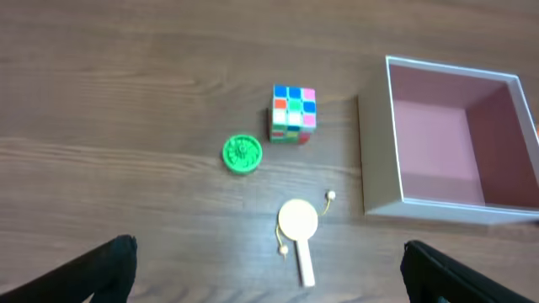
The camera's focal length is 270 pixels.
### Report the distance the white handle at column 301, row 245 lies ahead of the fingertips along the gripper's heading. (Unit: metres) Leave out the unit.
0.179

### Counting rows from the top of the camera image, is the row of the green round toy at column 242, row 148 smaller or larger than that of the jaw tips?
smaller

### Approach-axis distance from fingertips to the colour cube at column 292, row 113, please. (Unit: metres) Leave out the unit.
0.264

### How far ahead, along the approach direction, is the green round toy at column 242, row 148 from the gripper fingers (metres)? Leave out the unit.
0.251

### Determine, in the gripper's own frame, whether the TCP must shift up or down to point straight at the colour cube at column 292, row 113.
down

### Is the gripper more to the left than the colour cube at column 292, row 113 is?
yep

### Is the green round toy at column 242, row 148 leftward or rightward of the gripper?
left

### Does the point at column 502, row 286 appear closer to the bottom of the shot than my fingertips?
yep

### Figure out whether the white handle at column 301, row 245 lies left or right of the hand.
right

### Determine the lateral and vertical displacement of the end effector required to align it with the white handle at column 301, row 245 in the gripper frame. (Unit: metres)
0.038 right; 0.177 down

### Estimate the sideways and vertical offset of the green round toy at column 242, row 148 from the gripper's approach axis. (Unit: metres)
0.037 left; 0.080 down

